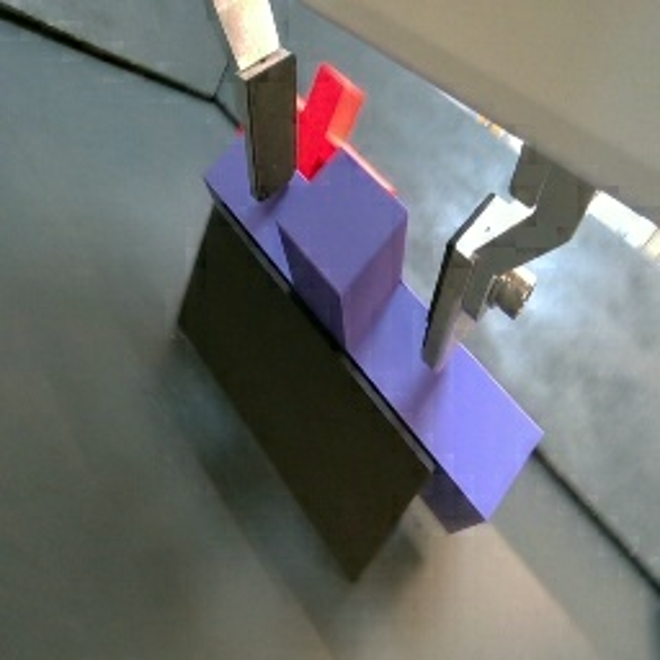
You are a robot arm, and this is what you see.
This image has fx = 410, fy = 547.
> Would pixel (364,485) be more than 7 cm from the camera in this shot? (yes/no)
Yes
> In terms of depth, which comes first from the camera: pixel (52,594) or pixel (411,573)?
The nearer one is pixel (52,594).
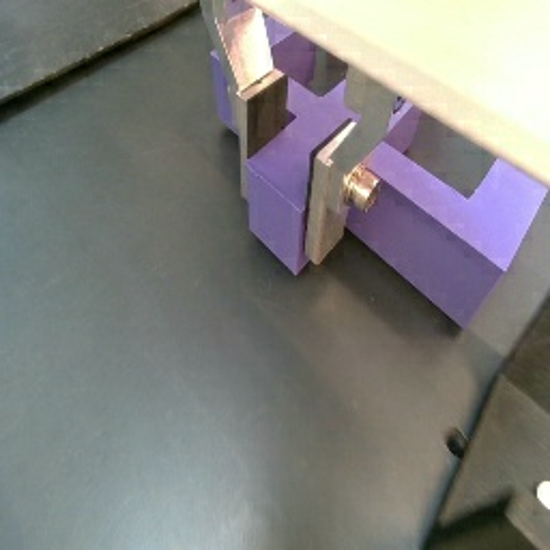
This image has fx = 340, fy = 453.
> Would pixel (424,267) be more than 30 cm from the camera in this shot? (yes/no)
No
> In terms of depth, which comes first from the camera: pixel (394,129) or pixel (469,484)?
The nearer one is pixel (469,484).
